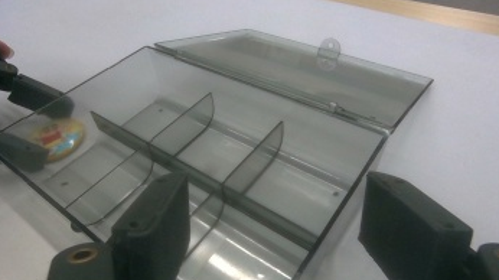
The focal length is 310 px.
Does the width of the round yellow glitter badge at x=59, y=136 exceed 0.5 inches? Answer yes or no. Yes
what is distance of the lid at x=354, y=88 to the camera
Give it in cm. About 25.3 centimetres
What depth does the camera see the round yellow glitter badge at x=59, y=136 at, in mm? About 205 millimetres
